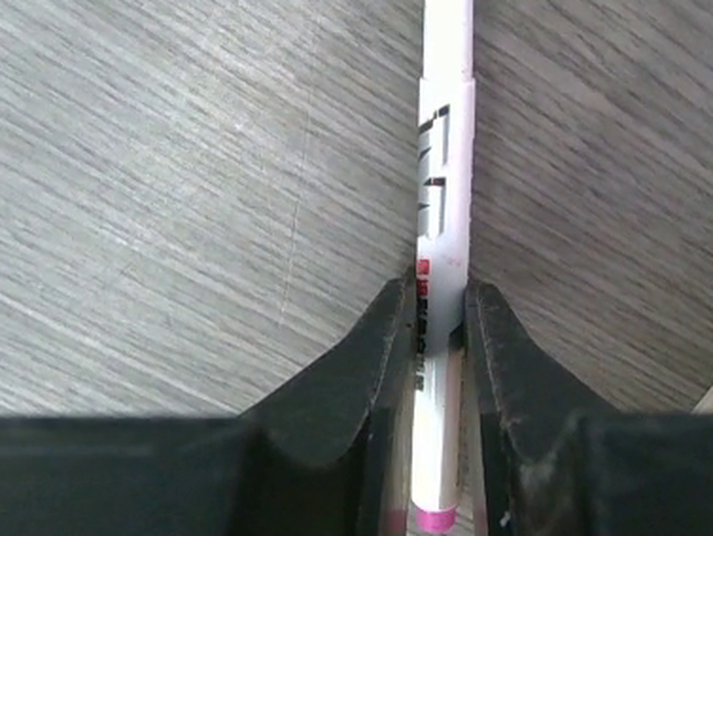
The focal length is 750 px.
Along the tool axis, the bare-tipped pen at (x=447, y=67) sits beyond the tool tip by 19 mm.
